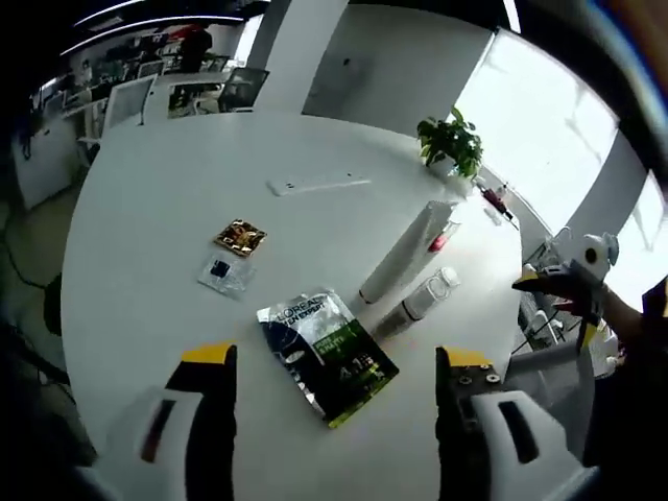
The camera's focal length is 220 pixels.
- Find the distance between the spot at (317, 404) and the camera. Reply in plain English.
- The spot at (317, 404) appears at a camera distance of 0.191 meters.
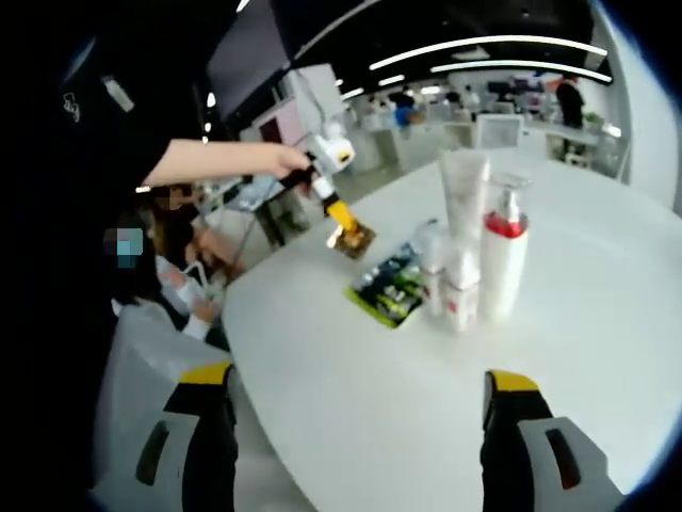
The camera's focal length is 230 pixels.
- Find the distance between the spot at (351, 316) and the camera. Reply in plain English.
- The spot at (351, 316) appears at a camera distance of 0.311 meters.
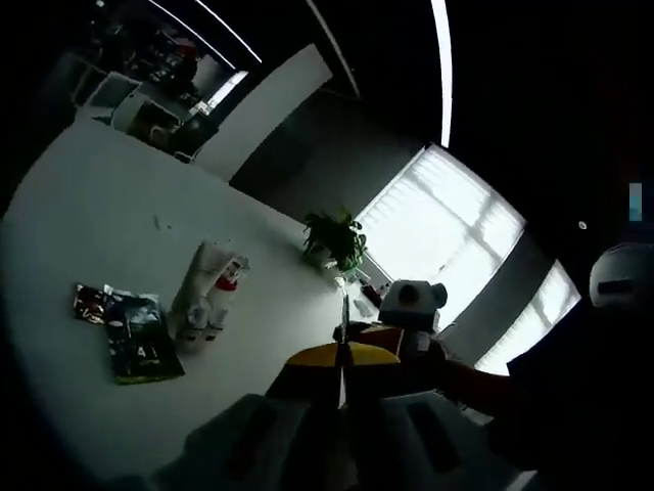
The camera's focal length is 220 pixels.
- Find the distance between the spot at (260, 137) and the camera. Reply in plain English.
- The spot at (260, 137) appears at a camera distance of 2.647 meters.
